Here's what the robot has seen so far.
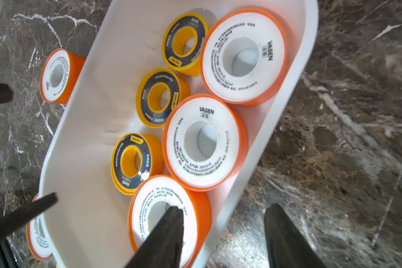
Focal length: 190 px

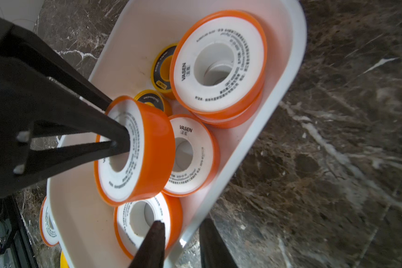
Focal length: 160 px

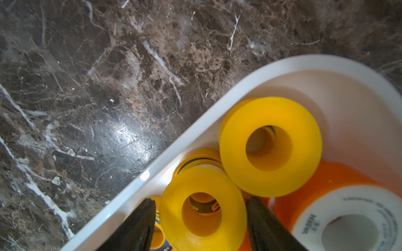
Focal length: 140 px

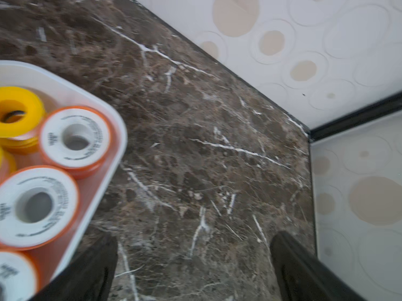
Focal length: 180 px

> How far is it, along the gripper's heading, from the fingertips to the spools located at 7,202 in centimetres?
Roughly 5.9 centimetres
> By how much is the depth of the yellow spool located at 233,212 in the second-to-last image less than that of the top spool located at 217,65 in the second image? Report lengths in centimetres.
3.6 centimetres
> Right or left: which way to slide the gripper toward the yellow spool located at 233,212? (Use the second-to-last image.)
Right
